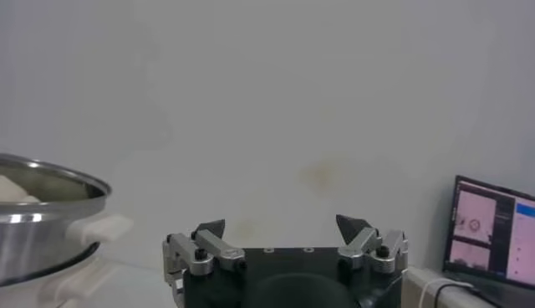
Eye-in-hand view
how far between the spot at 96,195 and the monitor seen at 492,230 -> approx. 0.897 m
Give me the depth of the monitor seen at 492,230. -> approx. 0.704 m
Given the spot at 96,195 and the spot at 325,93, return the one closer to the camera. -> the spot at 96,195
